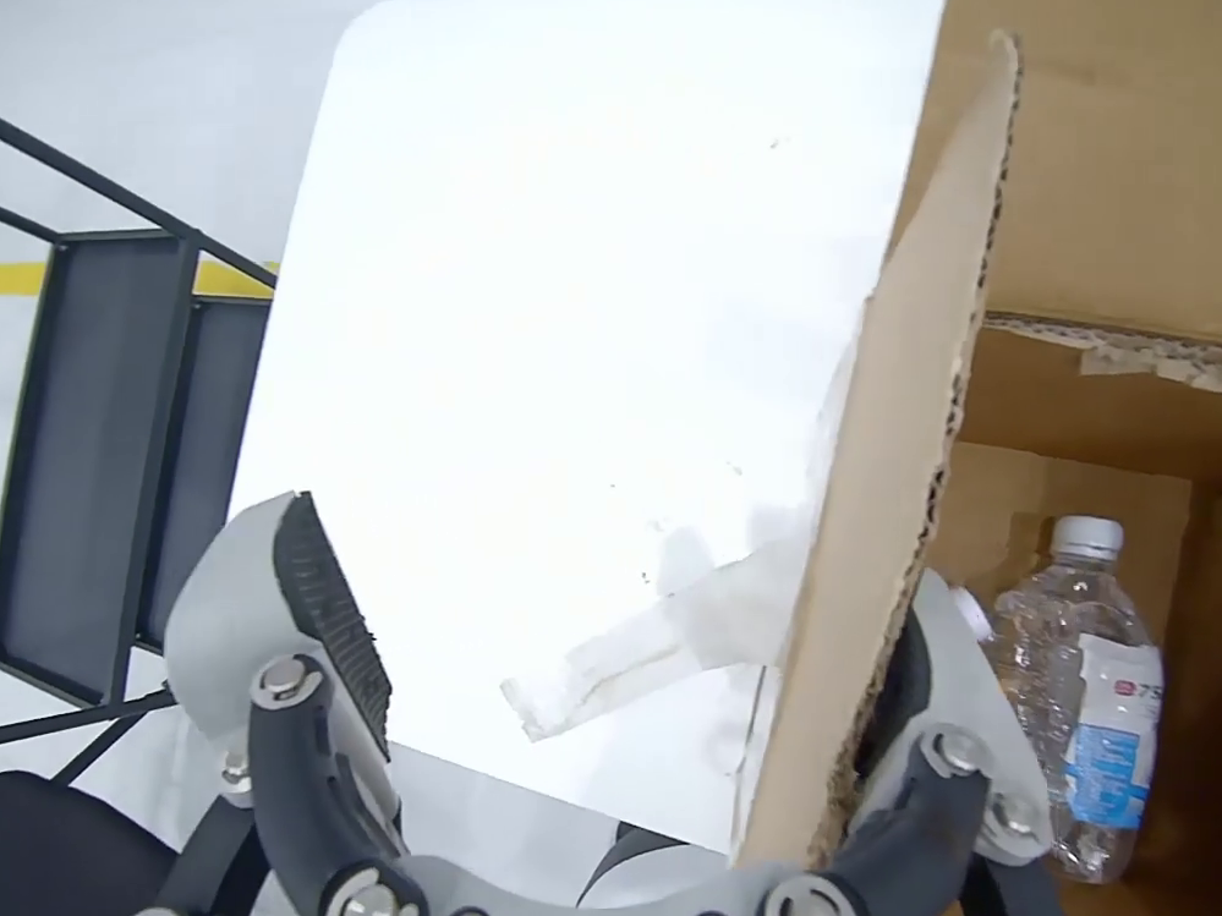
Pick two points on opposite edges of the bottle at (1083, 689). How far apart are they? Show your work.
True size ≈ 14.4 cm
Edge pixels: (1046, 567), (1132, 849)
Size in pixels = √((1132 − 1046)² + (849 − 567)²) = 295 px
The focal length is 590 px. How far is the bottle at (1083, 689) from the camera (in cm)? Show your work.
Distance = focal length × true size ÷ size in pixels = 590 × 14.4 ÷ 295 = 28.8 cm
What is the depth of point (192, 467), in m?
1.175
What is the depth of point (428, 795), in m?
1.089
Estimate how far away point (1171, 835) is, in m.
0.290
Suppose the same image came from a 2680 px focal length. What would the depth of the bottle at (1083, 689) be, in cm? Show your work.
Distance = focal length × true size ÷ size in pixels = 2680 × 14.4 ÷ 295 = 130.8 cm
